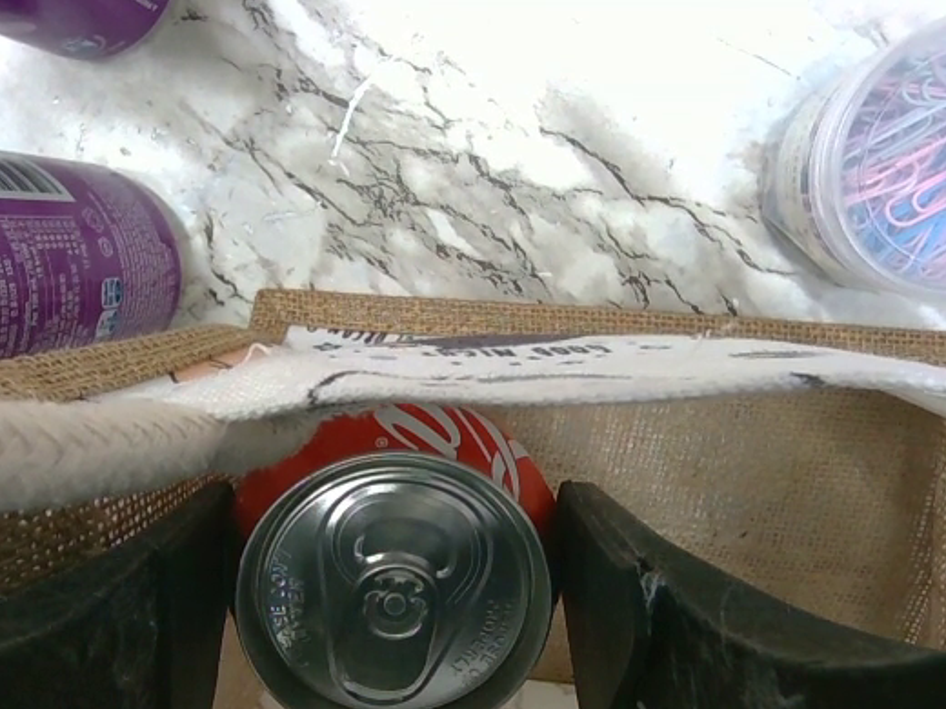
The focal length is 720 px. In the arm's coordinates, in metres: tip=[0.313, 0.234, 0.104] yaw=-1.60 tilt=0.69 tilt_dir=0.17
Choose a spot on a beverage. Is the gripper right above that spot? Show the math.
Beverage: at (395, 602)
Going straight down, the gripper lands at: (400, 494)
Error right in the image ~ 0.004 m
Error up in the image ~ -0.010 m
Image right, in the arm's axes = (cos(yaw), sin(yaw)) = (cos(-1.60), sin(-1.60)) = (-0.029, -1.000)
Image up, in the arm's axes = (-sin(yaw), cos(yaw)) = (1.000, -0.029)
Move = error right * image right + error up * image up = 0.004 * (-0.029, -1.000) + (-0.010) * (1.000, -0.029) = (-0.010, -0.004) m
New position = tip + move = (0.313, 0.234) + (-0.010, -0.004) = (0.303, 0.230) m
Length of the move = sqrt((-0.010)**2 + (-0.004)**2) = 0.011 m
Lined up (within 0.02 m)? 0.011 < 0.02, so yes
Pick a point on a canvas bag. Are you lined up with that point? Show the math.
Canvas bag: at (855, 502)
Going straight down, the gripper lands at: (400, 494)
Error right in the image ~ 0.126 m
Error up in the image ~ -0.025 m
Image right, in the arm's axes = (cos(yaw), sin(yaw)) = (cos(-1.60), sin(-1.60)) = (-0.029, -1.000)
Image up, in the arm's axes = (-sin(yaw), cos(yaw)) = (1.000, -0.029)
Move = error right * image right + error up * image up = 0.126 * (-0.029, -1.000) + (-0.025) * (1.000, -0.029) = (-0.029, -0.125) m
New position = tip + move = (0.313, 0.234) + (-0.029, -0.125) = (0.284, 0.109) m
Length of the move = sqrt((-0.029)**2 + (-0.125)**2) = 0.128 m
Lined up (within 0.02 m)? 0.128 >= 0.02, so no
